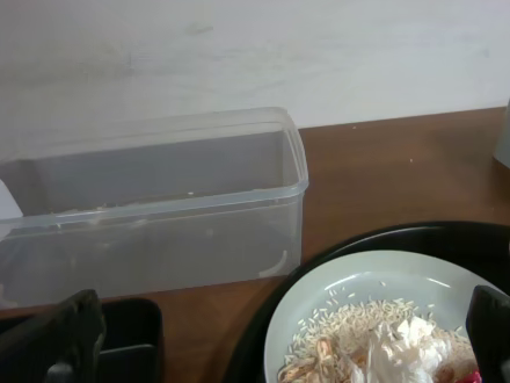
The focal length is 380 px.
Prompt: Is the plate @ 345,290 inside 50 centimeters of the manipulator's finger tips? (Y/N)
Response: Y

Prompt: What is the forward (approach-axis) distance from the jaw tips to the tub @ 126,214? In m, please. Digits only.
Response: 0.161

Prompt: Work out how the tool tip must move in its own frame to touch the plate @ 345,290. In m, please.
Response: right by 0.047; down by 0.148; forward by 0.165

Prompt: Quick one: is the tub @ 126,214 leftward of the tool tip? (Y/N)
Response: Y

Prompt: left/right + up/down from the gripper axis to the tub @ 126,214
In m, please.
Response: left by 0.117; down by 0.073

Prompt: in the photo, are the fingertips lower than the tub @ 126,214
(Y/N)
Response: Y

